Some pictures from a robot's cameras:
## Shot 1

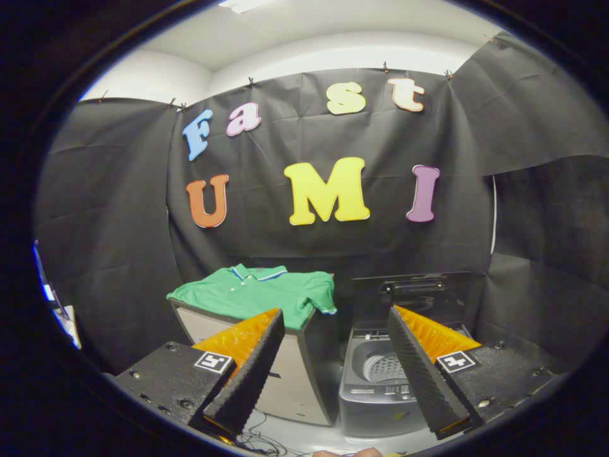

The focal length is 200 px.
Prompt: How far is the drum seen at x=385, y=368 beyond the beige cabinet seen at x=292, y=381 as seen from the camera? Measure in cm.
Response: Roughly 11.0 cm

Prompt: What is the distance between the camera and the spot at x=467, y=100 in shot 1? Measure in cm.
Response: Roughly 54.7 cm

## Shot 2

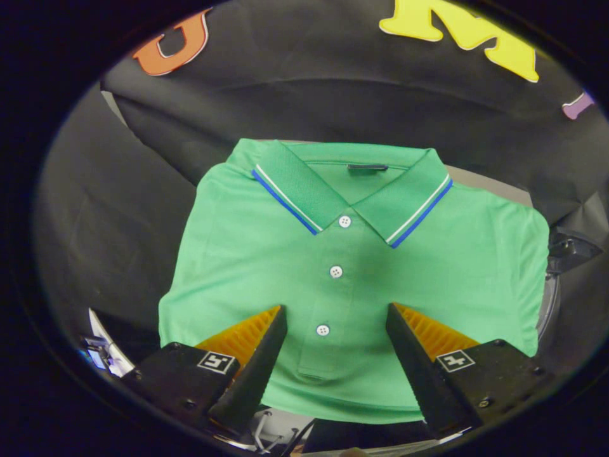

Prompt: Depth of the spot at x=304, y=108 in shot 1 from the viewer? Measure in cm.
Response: Roughly 85.1 cm

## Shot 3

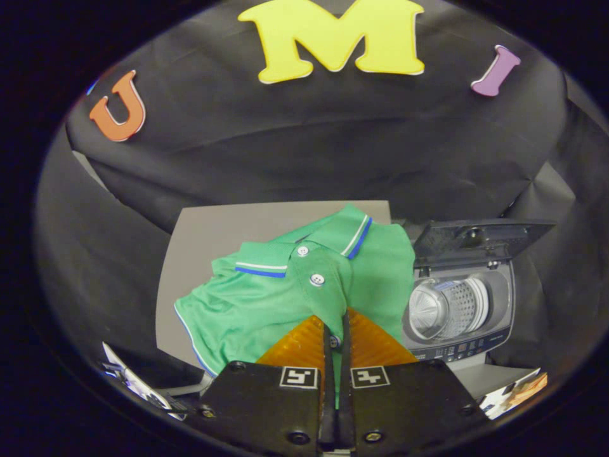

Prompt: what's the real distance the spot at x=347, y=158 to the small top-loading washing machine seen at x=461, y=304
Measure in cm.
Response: Roughly 66.6 cm

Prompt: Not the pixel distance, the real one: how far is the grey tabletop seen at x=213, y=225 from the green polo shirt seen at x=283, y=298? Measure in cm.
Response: Roughly 24.1 cm

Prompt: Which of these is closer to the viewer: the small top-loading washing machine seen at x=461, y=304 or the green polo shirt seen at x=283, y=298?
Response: The green polo shirt

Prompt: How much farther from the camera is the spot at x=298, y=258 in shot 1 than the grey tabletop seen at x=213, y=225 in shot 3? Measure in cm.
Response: 66.1 cm

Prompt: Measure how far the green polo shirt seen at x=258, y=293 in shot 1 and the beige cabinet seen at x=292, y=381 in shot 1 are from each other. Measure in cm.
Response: Roughly 26.3 cm

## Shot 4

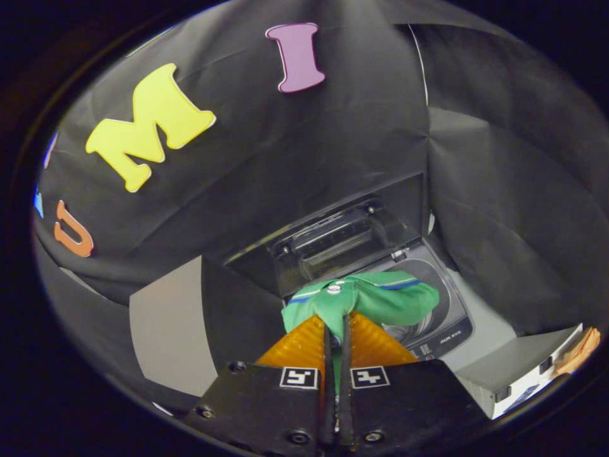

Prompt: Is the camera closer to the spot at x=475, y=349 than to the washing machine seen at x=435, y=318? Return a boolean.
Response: False

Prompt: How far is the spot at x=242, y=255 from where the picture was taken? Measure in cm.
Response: Roughly 31.5 cm

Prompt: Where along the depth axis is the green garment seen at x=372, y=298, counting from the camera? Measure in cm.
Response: Roughly 13.0 cm

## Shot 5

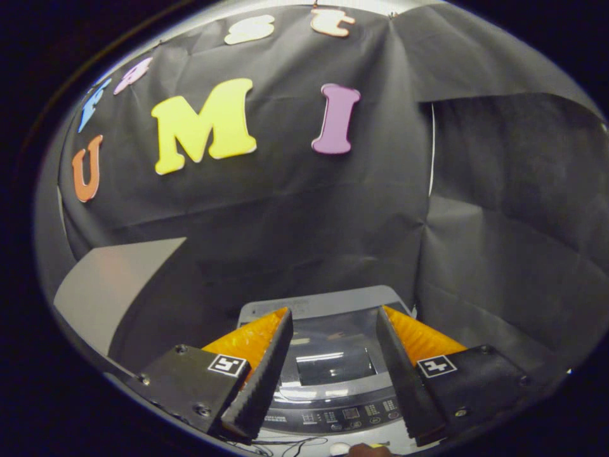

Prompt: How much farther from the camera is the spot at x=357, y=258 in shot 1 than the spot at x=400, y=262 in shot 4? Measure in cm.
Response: 49.7 cm

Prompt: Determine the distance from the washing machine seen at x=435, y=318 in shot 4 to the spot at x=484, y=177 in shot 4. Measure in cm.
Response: Roughly 49.5 cm

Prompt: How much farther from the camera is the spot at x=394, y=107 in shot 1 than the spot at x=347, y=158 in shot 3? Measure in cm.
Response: 11.2 cm

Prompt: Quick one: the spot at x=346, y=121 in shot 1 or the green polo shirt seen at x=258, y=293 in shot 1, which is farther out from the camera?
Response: The spot at x=346, y=121 in shot 1

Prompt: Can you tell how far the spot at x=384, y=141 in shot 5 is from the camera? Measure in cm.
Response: Roughly 61.6 cm

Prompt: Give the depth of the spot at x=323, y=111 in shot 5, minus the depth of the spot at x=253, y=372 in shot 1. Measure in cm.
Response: 49.1 cm

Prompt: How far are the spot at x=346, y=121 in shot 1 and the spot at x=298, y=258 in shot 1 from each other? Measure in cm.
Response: Roughly 78.2 cm

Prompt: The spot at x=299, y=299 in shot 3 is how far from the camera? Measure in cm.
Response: Roughly 13.7 cm

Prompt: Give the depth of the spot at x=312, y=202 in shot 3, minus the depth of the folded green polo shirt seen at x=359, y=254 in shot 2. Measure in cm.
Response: 16.9 cm

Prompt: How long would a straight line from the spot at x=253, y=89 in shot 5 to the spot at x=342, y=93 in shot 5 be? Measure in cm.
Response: Roughly 29.2 cm

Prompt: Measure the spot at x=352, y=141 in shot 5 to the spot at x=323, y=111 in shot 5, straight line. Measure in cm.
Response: Roughly 16.2 cm

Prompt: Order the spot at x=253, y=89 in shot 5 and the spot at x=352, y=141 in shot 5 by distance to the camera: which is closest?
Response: The spot at x=253, y=89 in shot 5

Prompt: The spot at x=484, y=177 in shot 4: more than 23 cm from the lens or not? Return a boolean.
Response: True

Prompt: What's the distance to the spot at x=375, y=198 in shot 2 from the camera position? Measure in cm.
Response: Roughly 14.8 cm

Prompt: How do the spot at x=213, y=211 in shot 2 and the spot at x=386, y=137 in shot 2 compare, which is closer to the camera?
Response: The spot at x=213, y=211 in shot 2

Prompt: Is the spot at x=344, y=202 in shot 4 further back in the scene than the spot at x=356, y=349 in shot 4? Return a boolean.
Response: True

